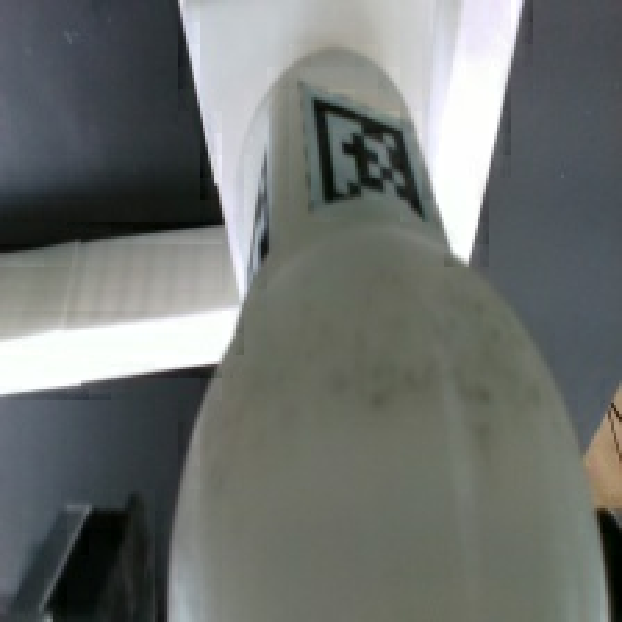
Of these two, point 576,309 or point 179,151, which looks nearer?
point 179,151

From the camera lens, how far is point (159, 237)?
0.20 meters

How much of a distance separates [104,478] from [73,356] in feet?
0.37

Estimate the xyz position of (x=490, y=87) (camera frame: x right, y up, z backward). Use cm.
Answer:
(5.9, 4.1, -14.8)

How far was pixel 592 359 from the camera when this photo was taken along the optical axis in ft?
0.91

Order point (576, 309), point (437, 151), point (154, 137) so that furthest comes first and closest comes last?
point (576, 309) → point (154, 137) → point (437, 151)

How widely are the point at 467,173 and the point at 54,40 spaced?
15.4cm

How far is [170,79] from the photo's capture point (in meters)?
0.17

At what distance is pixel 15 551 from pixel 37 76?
0.762 feet

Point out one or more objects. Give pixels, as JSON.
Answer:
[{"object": "bulb", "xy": [362, 362]}]

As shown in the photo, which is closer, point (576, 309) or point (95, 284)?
point (95, 284)

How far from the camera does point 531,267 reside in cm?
23.5

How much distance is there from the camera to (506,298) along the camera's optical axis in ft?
0.80

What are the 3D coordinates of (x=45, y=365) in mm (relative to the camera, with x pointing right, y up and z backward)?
(-113, -14, -185)

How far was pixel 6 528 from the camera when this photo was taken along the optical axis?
296mm

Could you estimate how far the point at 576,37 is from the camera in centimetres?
17.9

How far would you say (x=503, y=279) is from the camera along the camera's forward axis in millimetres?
237

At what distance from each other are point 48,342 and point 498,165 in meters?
0.20
